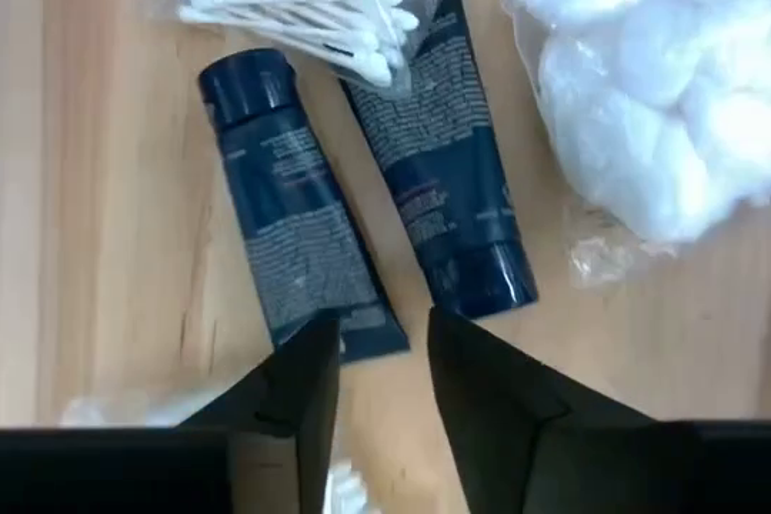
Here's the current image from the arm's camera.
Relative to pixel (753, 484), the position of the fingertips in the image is higher.
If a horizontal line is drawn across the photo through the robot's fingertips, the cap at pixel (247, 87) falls above it.
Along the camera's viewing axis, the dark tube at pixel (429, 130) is 131 millimetres out.
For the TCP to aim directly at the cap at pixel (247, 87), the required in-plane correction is 40 millimetres to the left and 54 millimetres up.
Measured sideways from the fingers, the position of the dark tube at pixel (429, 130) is 12 millimetres to the right.
